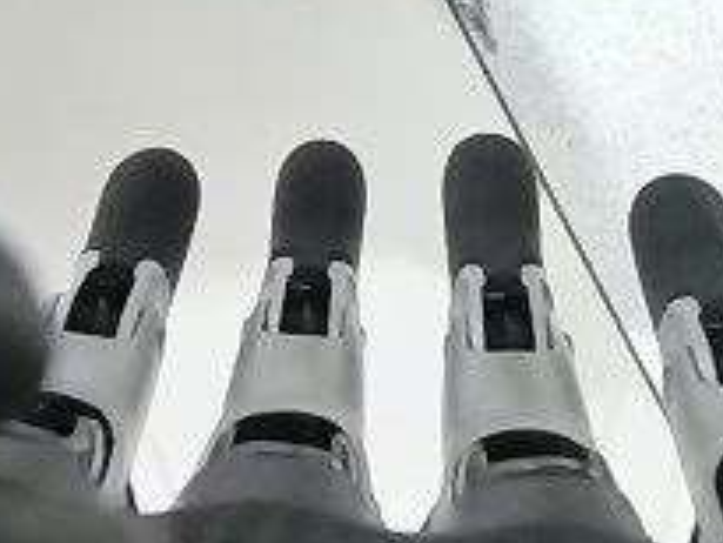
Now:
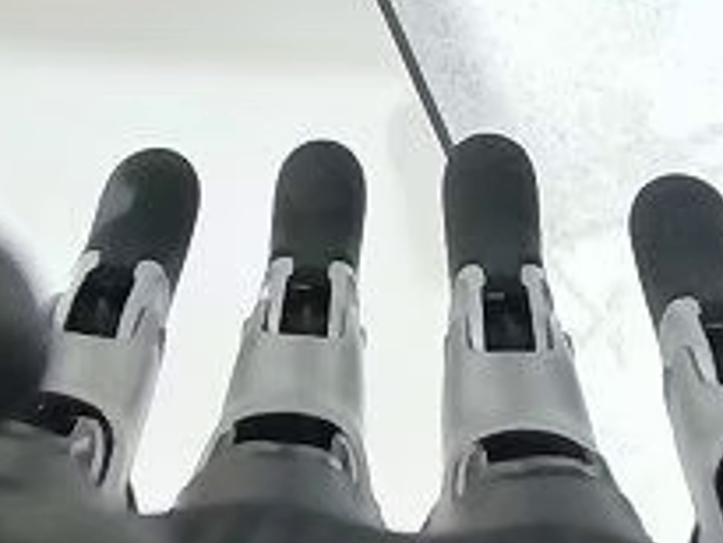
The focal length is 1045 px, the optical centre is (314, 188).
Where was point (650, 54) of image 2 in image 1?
out of view
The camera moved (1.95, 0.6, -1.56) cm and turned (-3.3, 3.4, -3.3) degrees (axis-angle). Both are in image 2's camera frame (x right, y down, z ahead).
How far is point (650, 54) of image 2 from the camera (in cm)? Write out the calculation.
Same point in image 1: out of view, so can't triangulate
Depth by eye ~ 55.8 cm
